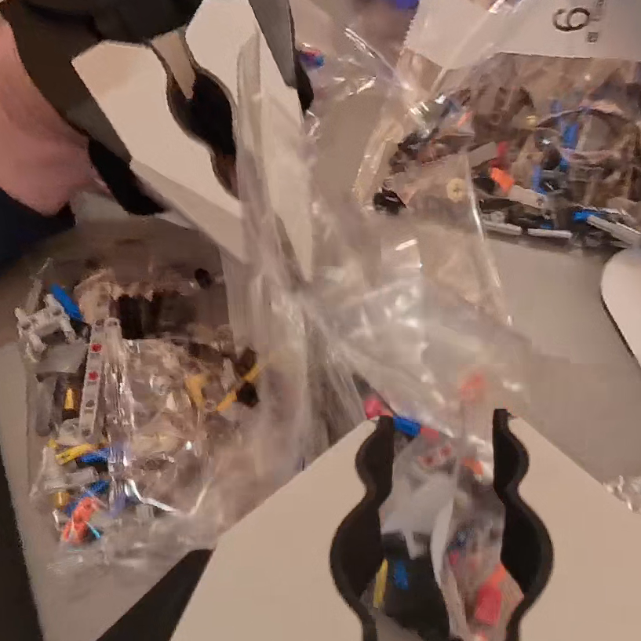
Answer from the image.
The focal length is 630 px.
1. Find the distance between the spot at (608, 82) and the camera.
about 36.1 cm
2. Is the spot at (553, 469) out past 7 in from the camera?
no
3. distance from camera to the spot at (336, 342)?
about 21.3 cm
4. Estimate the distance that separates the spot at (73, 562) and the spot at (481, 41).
about 36.3 cm
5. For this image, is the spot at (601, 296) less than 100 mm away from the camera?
no
